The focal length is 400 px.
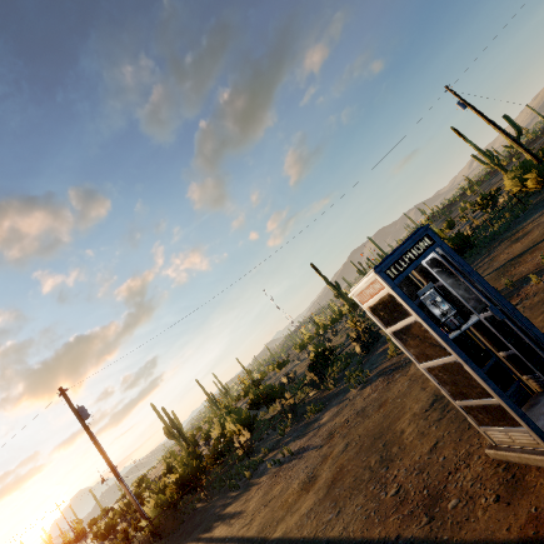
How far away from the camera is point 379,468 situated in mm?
7727

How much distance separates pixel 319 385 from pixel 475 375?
16.7 m

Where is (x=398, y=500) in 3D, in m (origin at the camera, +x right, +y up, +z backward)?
(1.83, -3.36, -6.22)

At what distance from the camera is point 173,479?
2205 cm

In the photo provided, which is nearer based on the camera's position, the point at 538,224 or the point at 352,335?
the point at 538,224

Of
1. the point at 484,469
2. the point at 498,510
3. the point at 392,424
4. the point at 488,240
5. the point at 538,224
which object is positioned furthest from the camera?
the point at 488,240

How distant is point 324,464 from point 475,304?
22.4ft

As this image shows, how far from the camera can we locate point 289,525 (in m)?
8.43

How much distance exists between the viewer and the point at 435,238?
5.15 meters

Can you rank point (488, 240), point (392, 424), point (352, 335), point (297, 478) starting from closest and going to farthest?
point (392, 424), point (297, 478), point (488, 240), point (352, 335)

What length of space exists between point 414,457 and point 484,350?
8.72 ft

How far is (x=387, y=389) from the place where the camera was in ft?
39.3

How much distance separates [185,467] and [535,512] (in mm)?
21495

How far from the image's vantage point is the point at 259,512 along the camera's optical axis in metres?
10.7

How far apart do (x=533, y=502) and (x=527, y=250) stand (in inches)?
465

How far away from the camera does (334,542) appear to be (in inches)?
256

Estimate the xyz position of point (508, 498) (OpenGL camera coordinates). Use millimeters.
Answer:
(2521, -2428, -4642)

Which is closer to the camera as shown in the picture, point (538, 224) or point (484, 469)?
point (484, 469)

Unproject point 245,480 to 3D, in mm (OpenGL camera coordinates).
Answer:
(-1061, -7853, -15448)

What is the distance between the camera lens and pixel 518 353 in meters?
5.18

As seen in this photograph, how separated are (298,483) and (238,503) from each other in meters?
3.95

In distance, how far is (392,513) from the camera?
6.04 m

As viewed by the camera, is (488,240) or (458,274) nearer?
(458,274)
